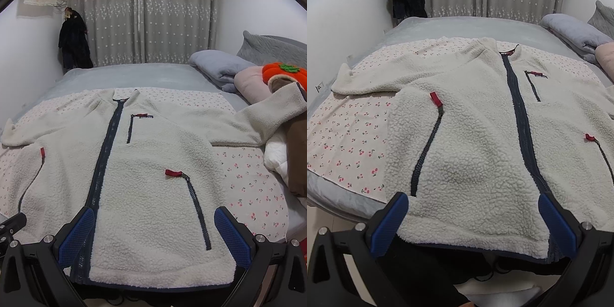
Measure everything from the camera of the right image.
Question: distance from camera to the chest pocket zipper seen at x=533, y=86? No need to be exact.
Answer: Around 36 centimetres.

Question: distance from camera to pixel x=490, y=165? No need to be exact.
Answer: Around 20 centimetres.

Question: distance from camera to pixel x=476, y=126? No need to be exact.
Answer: Around 23 centimetres.

